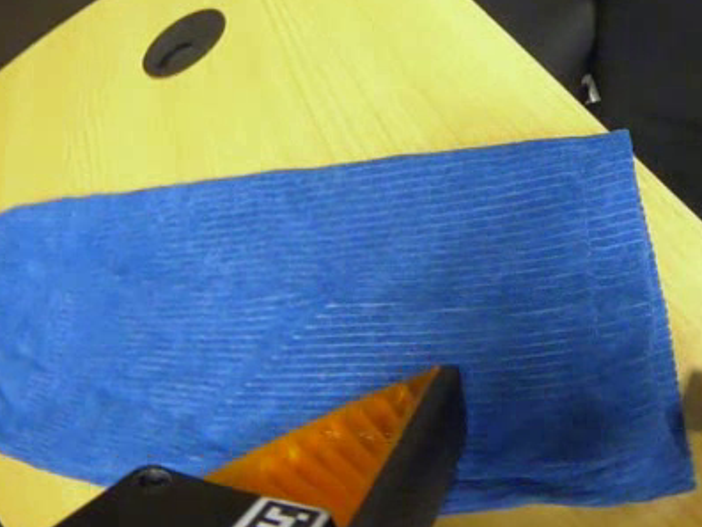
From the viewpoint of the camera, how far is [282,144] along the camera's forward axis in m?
0.219

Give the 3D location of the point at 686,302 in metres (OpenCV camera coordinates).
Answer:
(0.092, 0.016, 0.141)

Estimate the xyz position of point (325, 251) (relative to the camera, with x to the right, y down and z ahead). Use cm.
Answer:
(-0.9, -0.4, 19.0)

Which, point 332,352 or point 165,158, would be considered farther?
point 165,158

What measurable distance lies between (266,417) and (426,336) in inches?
2.26

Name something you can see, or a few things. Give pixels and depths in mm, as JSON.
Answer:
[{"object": "blue sleeve", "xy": [289, 309], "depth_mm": 186}]

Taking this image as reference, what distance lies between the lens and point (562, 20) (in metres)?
0.572

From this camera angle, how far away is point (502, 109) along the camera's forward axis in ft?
0.620

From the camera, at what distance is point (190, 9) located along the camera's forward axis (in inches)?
11.72

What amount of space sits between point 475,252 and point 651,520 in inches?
4.03

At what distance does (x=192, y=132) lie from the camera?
0.243 m

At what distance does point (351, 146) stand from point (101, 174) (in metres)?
0.135

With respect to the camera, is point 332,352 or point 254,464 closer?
point 254,464

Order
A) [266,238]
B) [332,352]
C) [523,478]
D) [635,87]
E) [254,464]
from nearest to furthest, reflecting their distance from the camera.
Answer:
[254,464] → [523,478] → [332,352] → [266,238] → [635,87]

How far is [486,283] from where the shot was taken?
16.4cm

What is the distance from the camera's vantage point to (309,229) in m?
0.196

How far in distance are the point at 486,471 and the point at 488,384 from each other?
2.8 centimetres

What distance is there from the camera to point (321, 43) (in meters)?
0.237
